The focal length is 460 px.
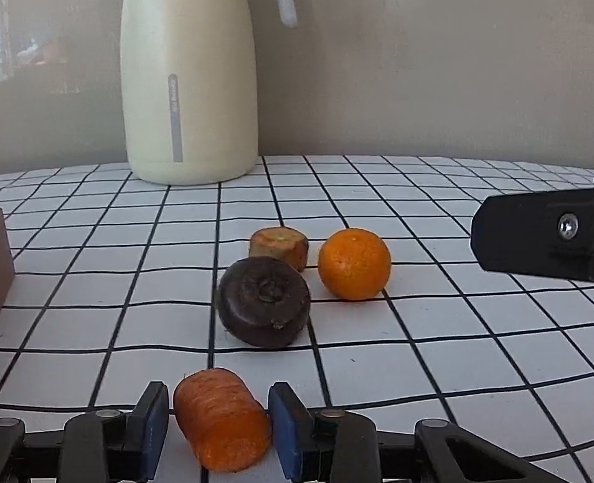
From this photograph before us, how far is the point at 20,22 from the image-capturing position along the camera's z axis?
0.455 metres

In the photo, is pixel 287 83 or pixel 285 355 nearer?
pixel 285 355

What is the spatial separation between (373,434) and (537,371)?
0.474ft

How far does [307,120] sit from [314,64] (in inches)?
2.75

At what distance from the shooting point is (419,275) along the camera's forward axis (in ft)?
0.915

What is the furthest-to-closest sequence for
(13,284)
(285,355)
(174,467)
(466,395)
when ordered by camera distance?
(13,284), (285,355), (466,395), (174,467)

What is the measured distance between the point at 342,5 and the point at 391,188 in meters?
0.242

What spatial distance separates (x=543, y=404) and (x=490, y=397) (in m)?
0.026

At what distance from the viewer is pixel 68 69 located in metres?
0.490

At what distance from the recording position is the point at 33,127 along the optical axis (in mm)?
508

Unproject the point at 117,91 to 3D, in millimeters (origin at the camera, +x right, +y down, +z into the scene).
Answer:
(-209, -185, 510)

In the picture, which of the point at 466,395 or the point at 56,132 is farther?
the point at 56,132

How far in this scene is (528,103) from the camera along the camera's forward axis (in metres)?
0.577

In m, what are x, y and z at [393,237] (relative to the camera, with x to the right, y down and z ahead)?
(0.070, -0.004, 0.330)

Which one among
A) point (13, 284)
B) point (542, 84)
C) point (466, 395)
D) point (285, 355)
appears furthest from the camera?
point (542, 84)

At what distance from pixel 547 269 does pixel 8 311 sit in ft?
0.825

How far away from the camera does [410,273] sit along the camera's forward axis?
0.281 m

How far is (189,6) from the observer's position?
366 mm

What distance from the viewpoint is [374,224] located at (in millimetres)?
352

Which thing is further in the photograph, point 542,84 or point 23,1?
point 542,84

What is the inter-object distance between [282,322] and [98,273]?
0.134m

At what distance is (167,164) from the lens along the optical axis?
41.0 cm

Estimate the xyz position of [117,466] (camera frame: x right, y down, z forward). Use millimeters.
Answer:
(-40, 51, 91)
